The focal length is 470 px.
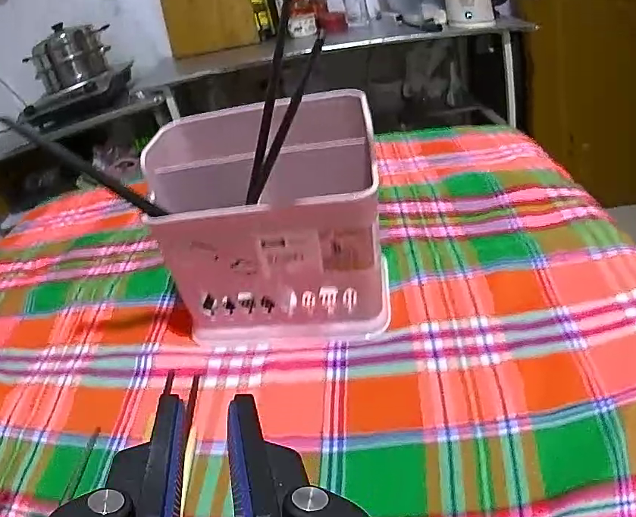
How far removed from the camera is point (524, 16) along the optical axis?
4.005 feet

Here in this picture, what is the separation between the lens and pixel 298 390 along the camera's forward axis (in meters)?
0.284

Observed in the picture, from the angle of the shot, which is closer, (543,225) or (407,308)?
(407,308)

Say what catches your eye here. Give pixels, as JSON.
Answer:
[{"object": "loose chopsticks", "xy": [191, 420]}]

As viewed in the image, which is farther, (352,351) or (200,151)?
(200,151)

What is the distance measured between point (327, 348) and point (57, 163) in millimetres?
1448

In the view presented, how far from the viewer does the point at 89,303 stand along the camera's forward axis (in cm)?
38.2

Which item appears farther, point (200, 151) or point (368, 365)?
point (200, 151)

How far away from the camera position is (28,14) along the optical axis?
134.9 centimetres

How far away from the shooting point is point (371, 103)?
1546 mm

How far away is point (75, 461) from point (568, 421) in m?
0.306

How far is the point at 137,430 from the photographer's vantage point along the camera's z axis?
0.885ft

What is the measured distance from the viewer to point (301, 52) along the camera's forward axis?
118.3 centimetres

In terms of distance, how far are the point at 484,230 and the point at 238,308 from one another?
22.2cm

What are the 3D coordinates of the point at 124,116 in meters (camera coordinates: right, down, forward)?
(-0.548, -0.430, 1.245)

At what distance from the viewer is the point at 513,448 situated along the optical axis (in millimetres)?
226

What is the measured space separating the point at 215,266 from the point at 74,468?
163 millimetres

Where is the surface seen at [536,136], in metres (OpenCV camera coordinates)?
(0.757, -0.411, 1.422)
